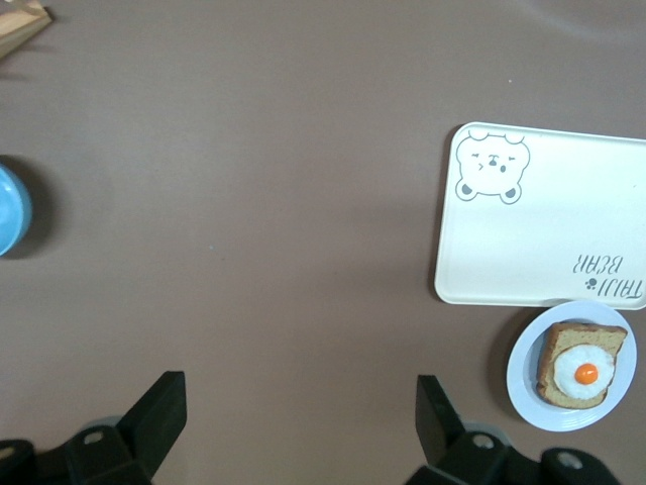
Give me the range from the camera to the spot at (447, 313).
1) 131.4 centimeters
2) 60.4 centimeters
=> 2
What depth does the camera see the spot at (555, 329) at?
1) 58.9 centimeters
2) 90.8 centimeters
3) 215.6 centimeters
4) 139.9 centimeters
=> 1
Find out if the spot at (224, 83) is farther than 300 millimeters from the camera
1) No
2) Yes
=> 2
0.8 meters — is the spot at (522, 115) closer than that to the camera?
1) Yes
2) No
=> 1
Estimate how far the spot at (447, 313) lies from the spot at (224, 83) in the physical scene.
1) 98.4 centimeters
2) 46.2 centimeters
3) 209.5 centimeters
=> 2
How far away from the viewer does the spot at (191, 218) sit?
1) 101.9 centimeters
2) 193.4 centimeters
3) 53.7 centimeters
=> 3
